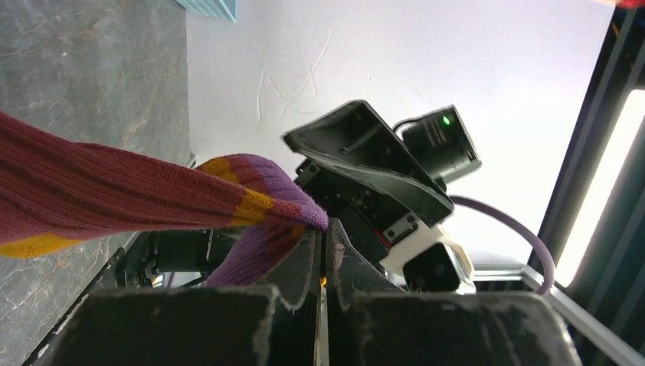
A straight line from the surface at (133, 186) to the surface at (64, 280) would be 20.7 centimetres long.
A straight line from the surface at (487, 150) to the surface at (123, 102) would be 77.7 centimetres long.
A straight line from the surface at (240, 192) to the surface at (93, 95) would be 24.7 centimetres long.
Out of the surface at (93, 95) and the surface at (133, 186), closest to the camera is the surface at (133, 186).
